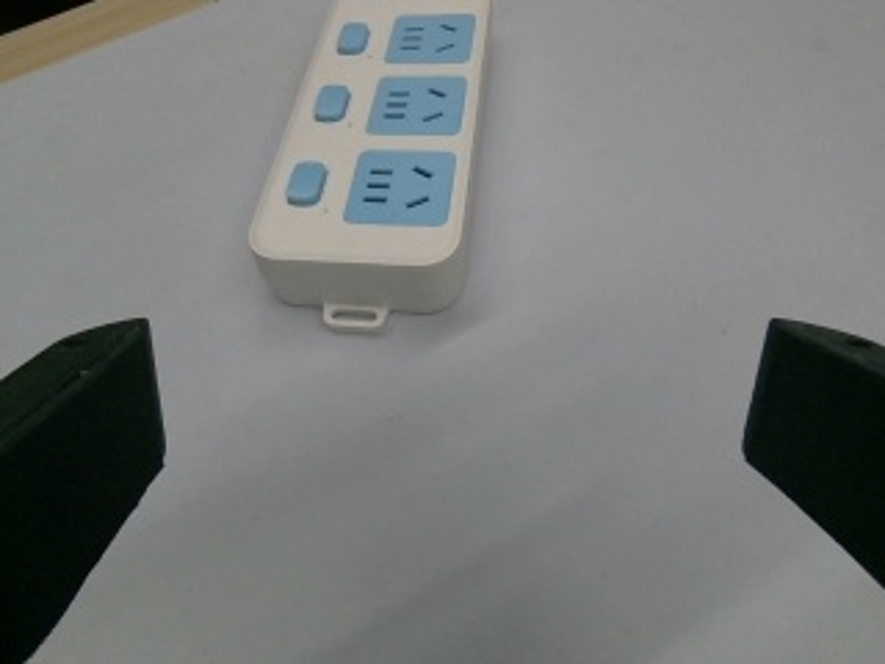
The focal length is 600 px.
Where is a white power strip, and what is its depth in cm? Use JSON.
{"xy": [363, 217], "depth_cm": 19.5}
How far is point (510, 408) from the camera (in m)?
0.186
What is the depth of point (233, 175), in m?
0.256
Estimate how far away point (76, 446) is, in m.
0.072
